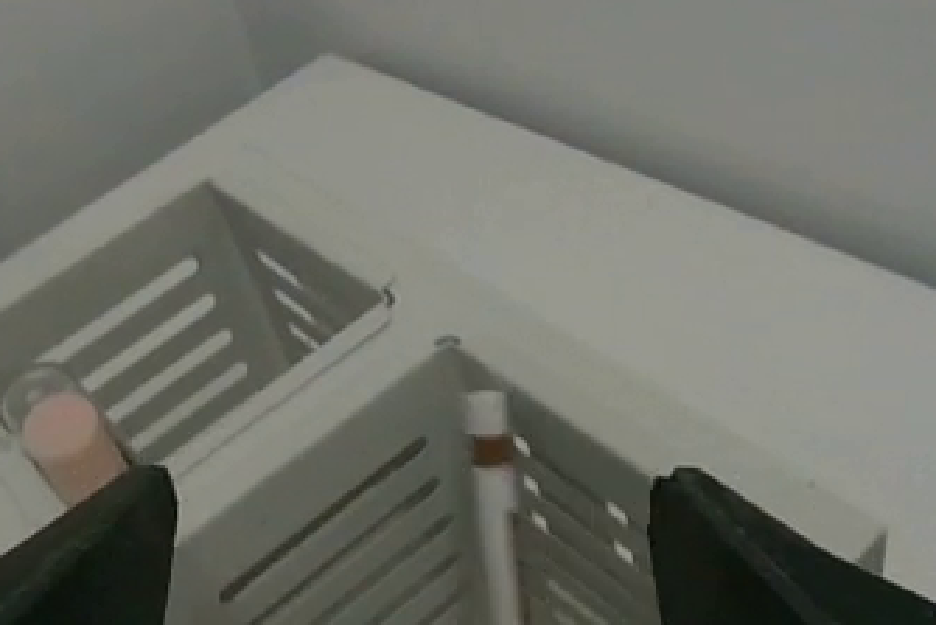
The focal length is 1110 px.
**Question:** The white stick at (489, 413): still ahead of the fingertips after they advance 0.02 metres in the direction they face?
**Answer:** Yes

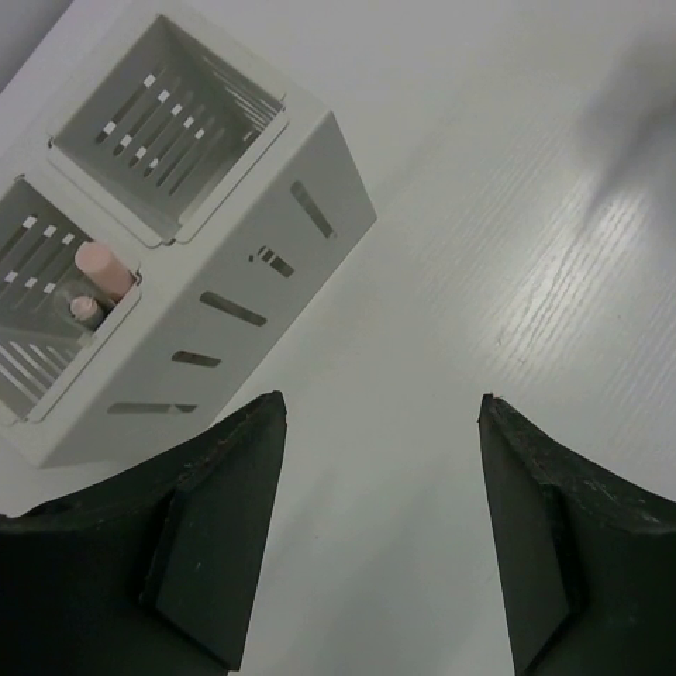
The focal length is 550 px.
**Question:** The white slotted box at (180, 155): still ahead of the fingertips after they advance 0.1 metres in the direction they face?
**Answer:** Yes

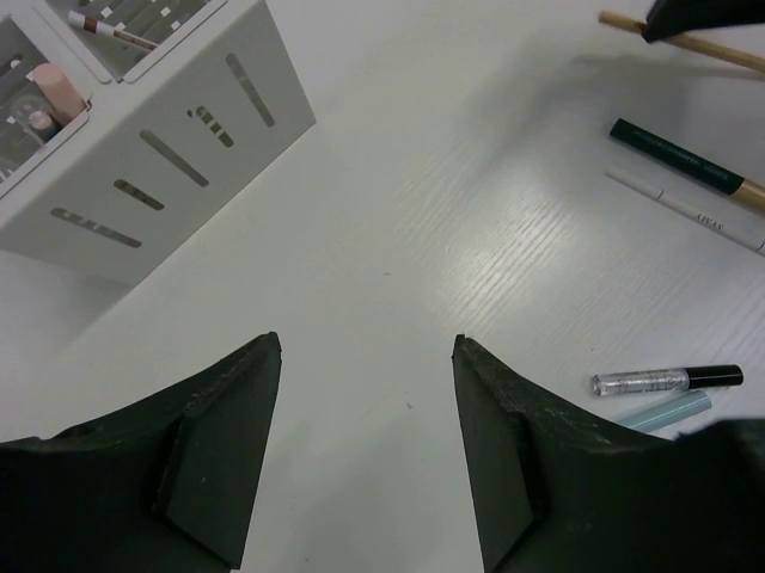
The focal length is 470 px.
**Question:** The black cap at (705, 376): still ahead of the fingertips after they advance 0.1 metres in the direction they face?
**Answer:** No

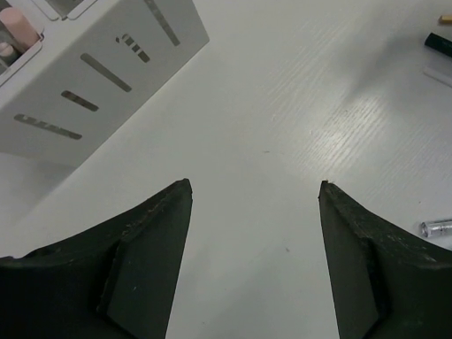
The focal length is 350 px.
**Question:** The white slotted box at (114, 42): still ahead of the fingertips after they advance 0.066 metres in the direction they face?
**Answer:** Yes

